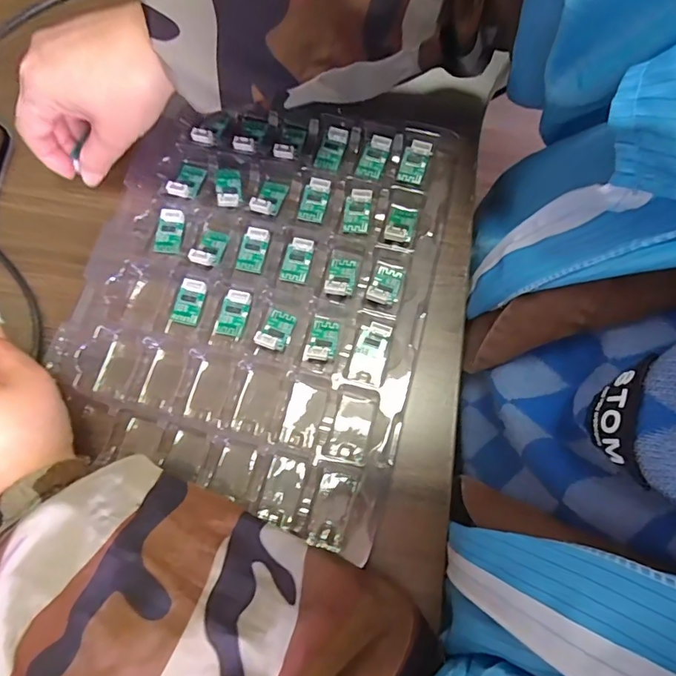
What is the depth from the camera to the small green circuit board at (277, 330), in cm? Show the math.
Edge pixels: (284, 311), (267, 349)
True size across the view ≈ 2.6 cm
Size in pixels = √((284 − 267)² + (349 − 311)²) = 42 px
Focal length ≈ 480 px
Distance = focal length × true size ÷ size in pixels = 480 × 2.6 ÷ 42 = 29.7 cm
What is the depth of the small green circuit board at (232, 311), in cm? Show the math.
Edge pixels: (241, 291), (226, 336)
True size across the view ≈ 3.0 cm
Size in pixels = √((241 − 226)² + (336 − 291)²) = 47 px
Distance = focal length × true size ÷ size in pixels = 480 × 3.0 ÷ 47 = 30.6 cm
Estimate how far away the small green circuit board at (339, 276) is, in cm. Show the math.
Edge pixels: (344, 257), (337, 296)
True size across the view ≈ 2.5 cm
Size in pixels = √((344 − 337)² + (296 − 257)²) = 40 px
Distance = focal length × true size ÷ size in pixels = 480 × 2.5 ÷ 40 = 30.0 cm
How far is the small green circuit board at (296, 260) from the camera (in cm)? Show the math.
Edge pixels: (303, 238), (291, 283)
True size across the view ≈ 3.0 cm
Size in pixels = √((303 − 291)² + (283 − 238)²) = 47 px
Distance = focal length × true size ÷ size in pixels = 480 × 3.0 ÷ 47 = 30.6 cm
